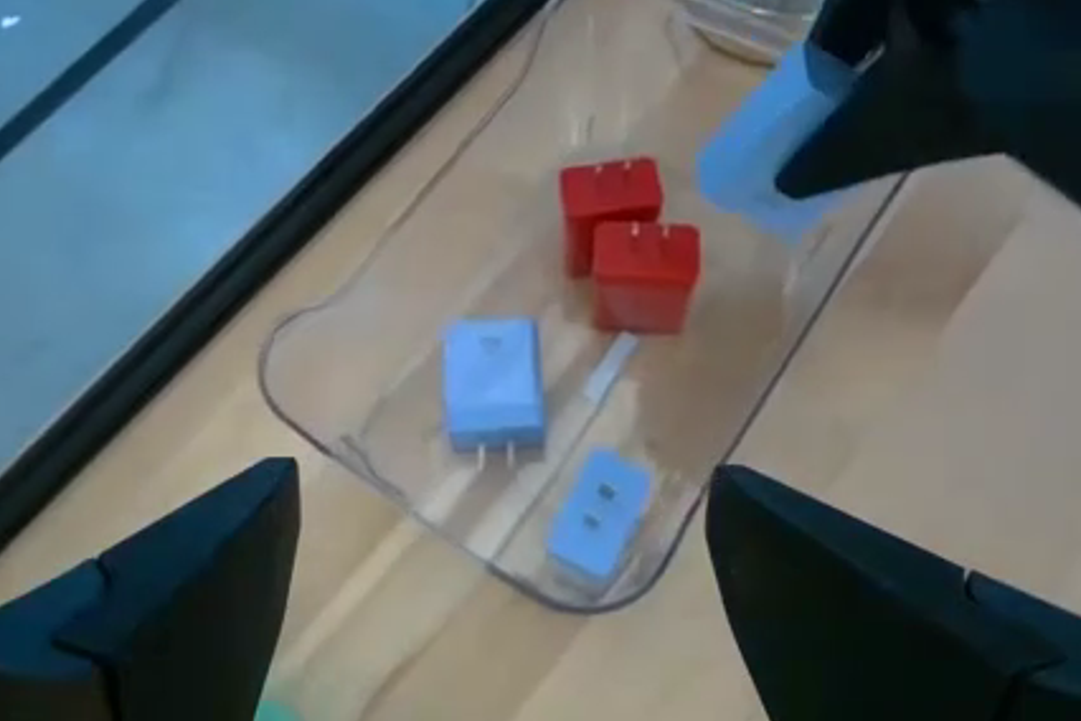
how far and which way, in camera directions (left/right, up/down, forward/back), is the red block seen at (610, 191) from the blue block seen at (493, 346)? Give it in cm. Right: 5.3 cm, up: 7.1 cm, back: 0.8 cm
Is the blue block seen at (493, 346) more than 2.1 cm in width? Yes
